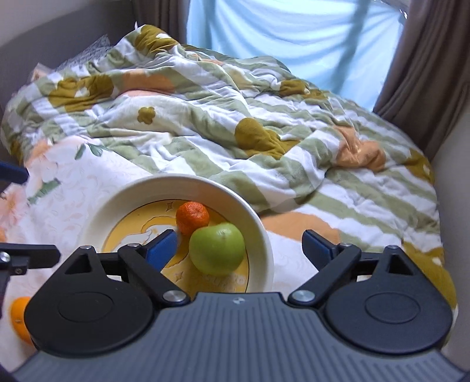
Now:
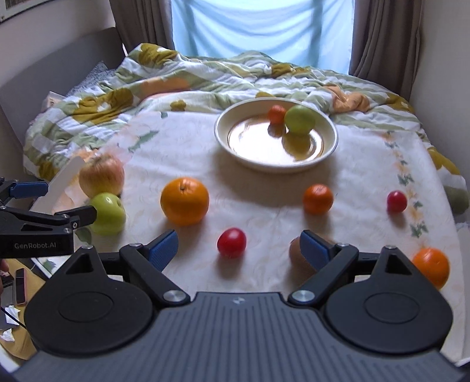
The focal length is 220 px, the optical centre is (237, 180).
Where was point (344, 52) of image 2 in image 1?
[374, 83]
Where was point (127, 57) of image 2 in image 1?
[124, 38]
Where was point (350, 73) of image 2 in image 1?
[374, 111]
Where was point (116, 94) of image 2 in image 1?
[97, 80]
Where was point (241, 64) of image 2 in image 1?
[247, 71]
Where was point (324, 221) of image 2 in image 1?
out of view
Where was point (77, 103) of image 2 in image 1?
[56, 84]
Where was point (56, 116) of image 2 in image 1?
[32, 95]
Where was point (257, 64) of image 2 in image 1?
[265, 75]
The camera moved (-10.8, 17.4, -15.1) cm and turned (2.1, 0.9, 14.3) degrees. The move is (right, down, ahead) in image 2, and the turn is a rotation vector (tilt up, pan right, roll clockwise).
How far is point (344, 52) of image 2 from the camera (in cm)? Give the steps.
In image 1: (374, 83)
Lens distortion: too large to triangulate
Estimated depth ≈ 118.5 cm
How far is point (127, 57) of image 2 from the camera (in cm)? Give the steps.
In image 1: (124, 38)
Lens distortion: too large to triangulate
Estimated depth ≈ 96.7 cm
